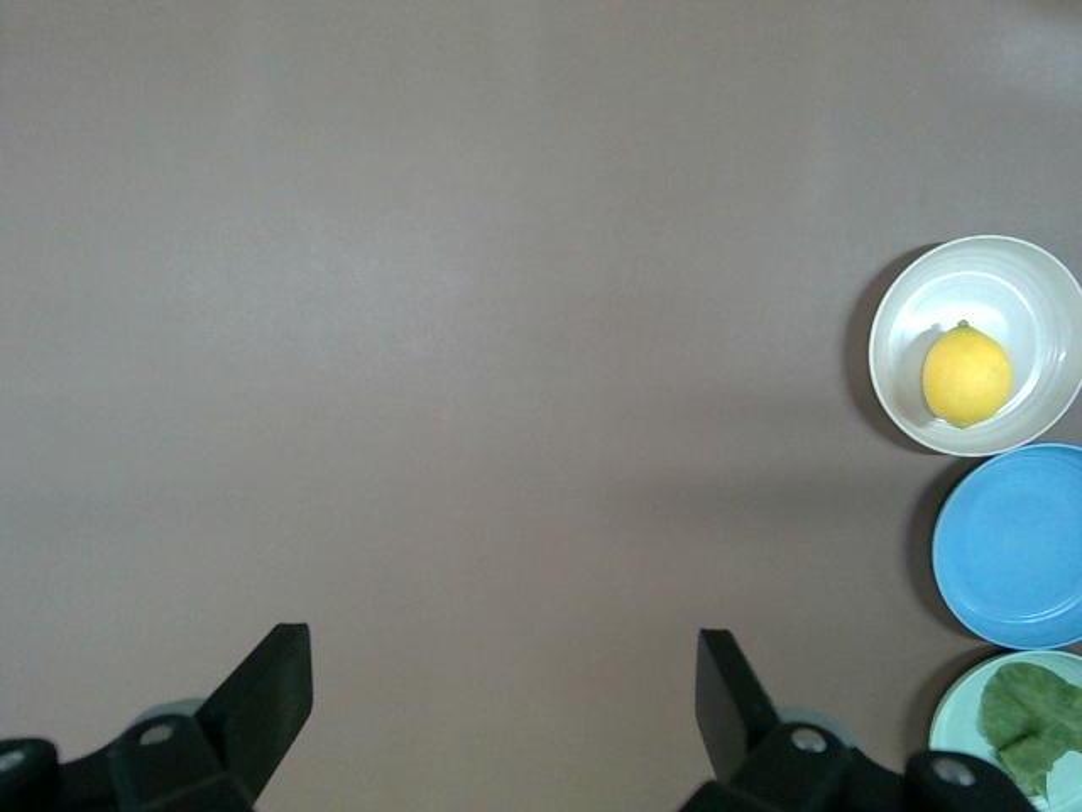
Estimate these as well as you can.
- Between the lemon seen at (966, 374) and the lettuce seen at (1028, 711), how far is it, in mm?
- 345 millimeters
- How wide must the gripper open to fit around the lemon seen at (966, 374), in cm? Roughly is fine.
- 8 centimeters
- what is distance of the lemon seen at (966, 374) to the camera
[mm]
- 550 millimeters
